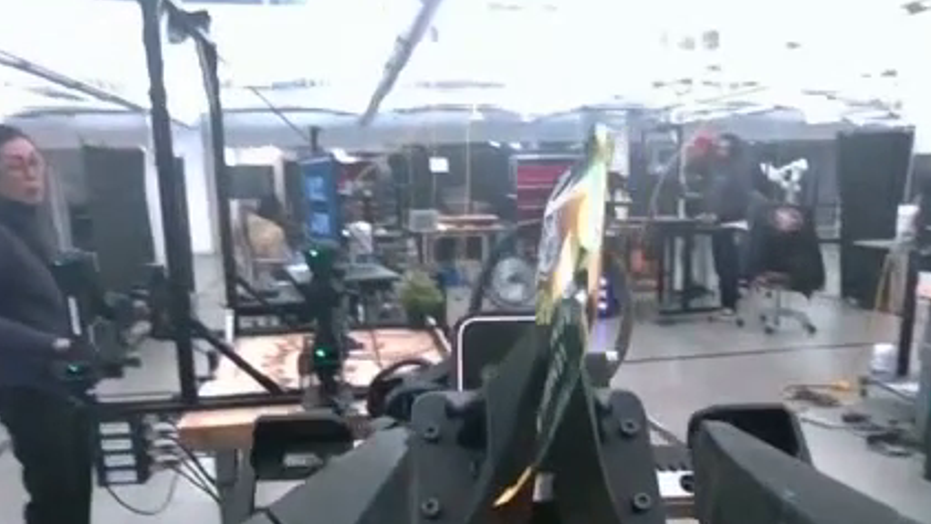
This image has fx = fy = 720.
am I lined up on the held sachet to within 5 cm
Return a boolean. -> true
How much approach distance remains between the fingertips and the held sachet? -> 5.2 cm
